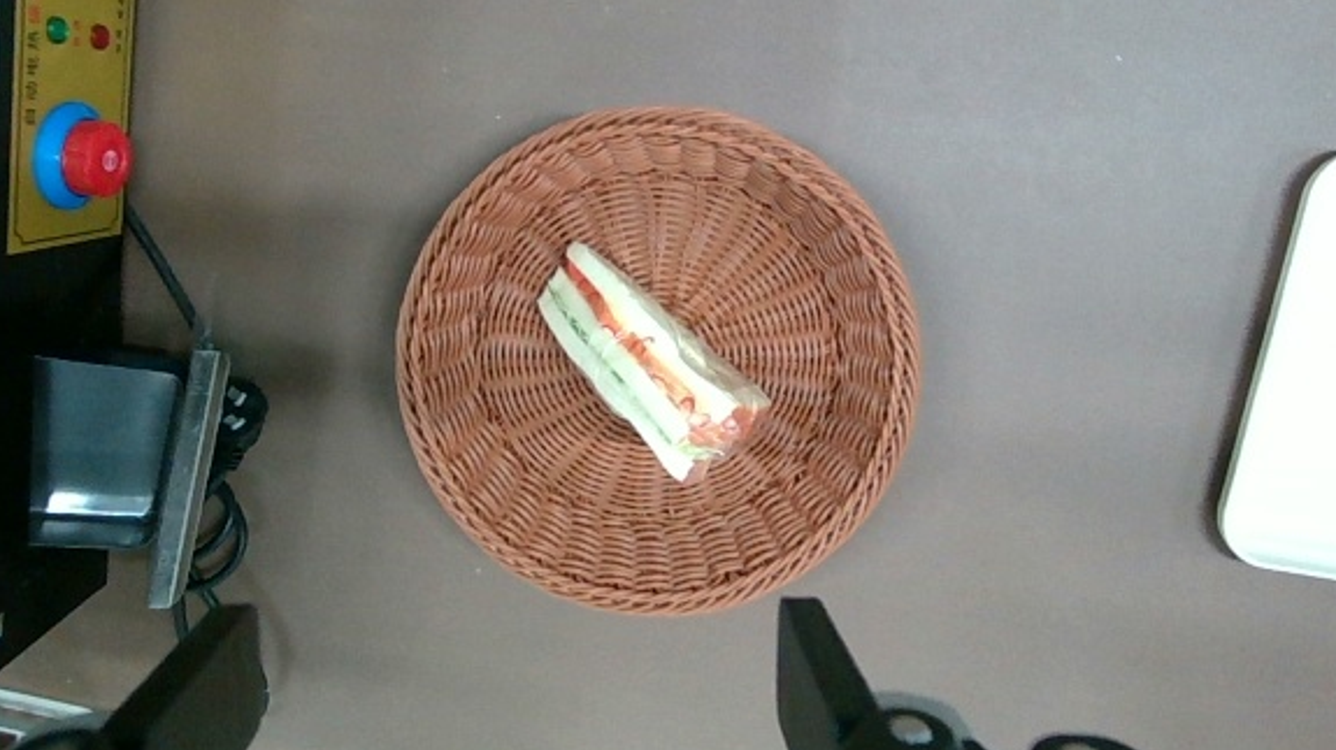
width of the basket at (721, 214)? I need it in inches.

11.4 in.

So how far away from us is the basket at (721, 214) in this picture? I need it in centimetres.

53.3 cm.

